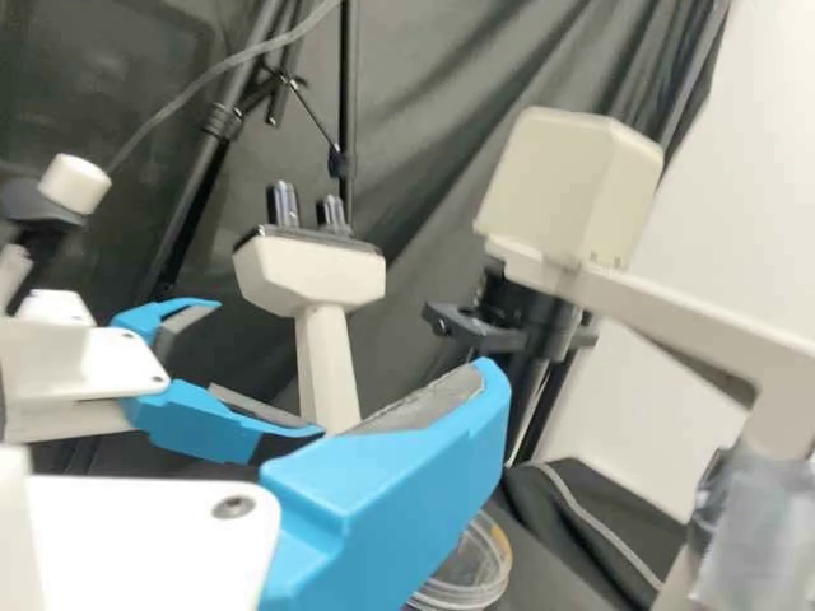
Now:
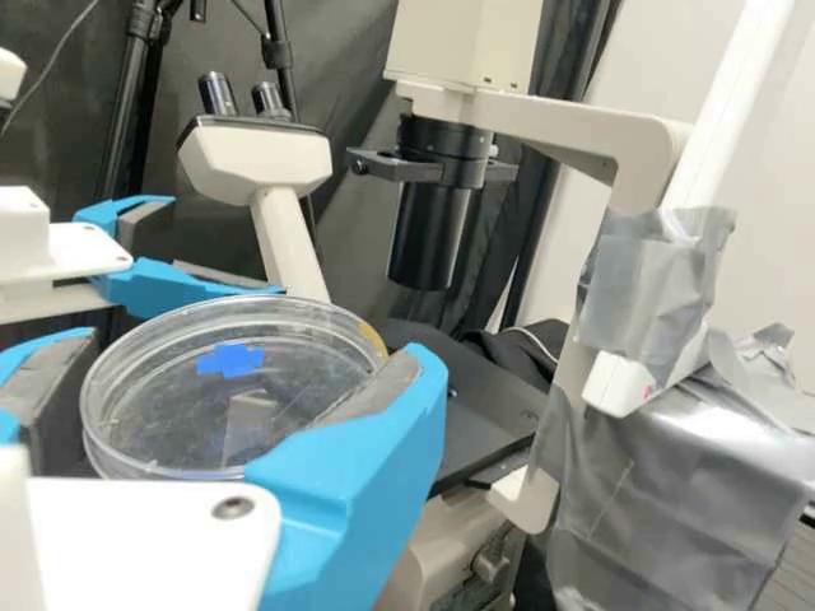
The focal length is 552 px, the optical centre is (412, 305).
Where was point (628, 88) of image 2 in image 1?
[675, 239]
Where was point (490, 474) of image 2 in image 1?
out of view
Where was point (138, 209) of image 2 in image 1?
[182, 315]
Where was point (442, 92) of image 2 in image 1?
[540, 262]
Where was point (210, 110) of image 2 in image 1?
[274, 219]
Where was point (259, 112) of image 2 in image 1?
[320, 225]
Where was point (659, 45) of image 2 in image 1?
[710, 203]
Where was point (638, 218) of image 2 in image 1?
[784, 464]
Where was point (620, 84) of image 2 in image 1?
[667, 234]
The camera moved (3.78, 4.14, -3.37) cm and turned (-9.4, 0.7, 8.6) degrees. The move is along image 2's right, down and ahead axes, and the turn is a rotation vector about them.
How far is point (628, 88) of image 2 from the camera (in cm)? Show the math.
In image 1: (675, 239)
Lens distortion: small
Without the rotation = (675, 239) rotated by (9.4, -0.7, -8.6) degrees = (657, 105)
Shift in x = 657 − 628 = 29 px
Pixels from centre = 657 − 412 = 245 px
Depth = (focal length × move right − pixels from centre × move ahead) ÷ shift = (552 × 3.78 − 245 × (-3.37)) ÷ 29 = (2086.56 − (-825.65)) ÷ 29 = 2912.21 ÷ 29 = 100.4 cm
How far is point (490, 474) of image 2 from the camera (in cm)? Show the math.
In image 1: out of view, so can't triangulate
Estimated depth ≈ 34.0 cm
